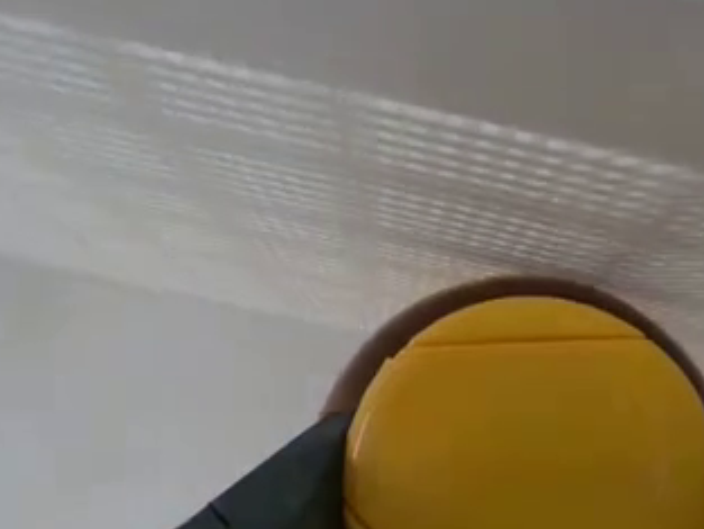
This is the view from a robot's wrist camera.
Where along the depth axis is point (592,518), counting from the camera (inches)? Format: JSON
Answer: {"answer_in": 3.2}
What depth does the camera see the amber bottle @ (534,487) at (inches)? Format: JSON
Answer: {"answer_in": 3.2}
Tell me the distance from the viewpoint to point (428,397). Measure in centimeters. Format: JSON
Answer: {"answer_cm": 8.6}
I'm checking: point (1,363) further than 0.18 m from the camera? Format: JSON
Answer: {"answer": true}
